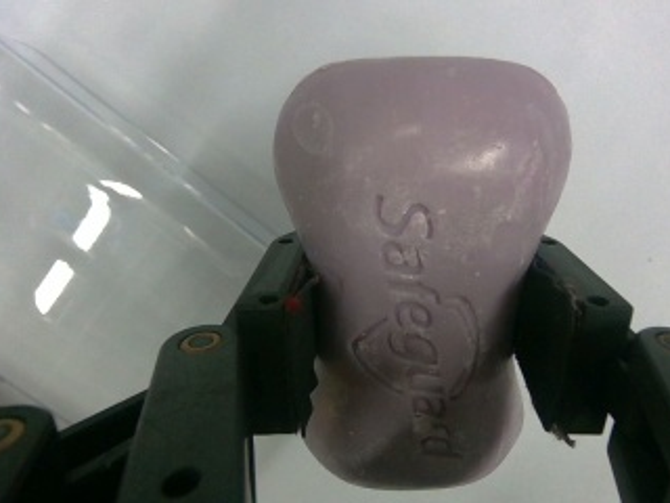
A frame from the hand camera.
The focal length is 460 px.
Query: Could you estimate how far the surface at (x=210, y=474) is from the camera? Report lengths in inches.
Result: approx. 1.9 in
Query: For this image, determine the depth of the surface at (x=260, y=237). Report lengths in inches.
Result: approx. 5.9 in
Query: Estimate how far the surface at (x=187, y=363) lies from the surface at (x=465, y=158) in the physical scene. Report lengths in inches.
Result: approx. 1.9 in
